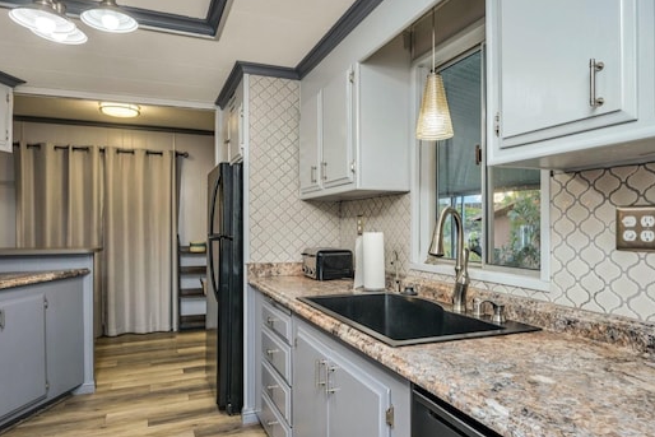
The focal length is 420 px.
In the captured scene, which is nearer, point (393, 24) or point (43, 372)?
point (393, 24)

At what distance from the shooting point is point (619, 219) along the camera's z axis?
3.90 feet

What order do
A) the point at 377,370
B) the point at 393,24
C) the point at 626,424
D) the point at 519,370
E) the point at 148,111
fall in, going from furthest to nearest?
the point at 148,111 → the point at 393,24 → the point at 377,370 → the point at 519,370 → the point at 626,424

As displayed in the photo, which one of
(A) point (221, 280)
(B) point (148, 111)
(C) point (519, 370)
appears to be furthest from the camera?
(B) point (148, 111)

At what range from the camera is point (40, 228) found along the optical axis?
14.2ft

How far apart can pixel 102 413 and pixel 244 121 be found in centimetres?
213

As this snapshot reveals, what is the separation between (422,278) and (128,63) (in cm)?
230

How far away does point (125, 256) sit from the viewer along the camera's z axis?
4.62 metres

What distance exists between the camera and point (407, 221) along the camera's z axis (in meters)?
2.25

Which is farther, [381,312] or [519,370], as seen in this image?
[381,312]

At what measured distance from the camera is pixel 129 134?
4.76 m

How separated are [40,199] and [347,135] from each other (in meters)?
3.83

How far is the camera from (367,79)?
2.14 metres

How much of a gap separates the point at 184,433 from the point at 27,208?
3.25 m

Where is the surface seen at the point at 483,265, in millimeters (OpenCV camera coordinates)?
(676, 206, 1816)

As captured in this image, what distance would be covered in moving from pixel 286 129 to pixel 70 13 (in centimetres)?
134

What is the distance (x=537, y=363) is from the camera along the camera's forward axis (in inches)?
39.0

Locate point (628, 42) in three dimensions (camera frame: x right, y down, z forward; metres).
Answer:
(0.61, -0.36, 0.86)

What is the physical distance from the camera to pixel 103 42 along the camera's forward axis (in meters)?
2.43

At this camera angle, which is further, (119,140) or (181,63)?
(119,140)

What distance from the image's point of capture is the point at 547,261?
56.1 inches

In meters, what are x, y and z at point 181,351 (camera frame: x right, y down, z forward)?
(-1.43, 1.30, 4.05)

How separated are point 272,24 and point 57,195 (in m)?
3.48
